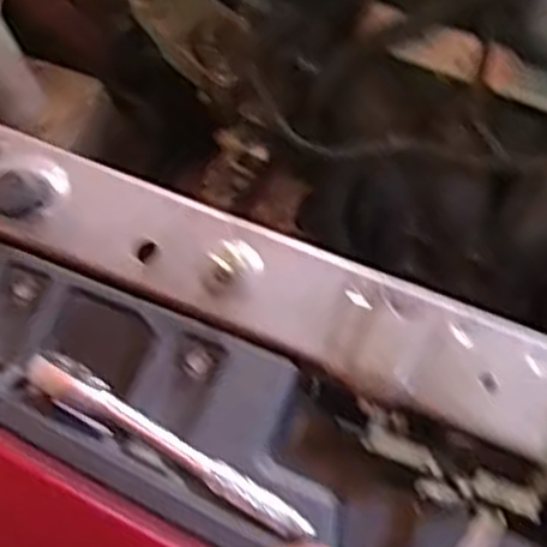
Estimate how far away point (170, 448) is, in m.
0.51
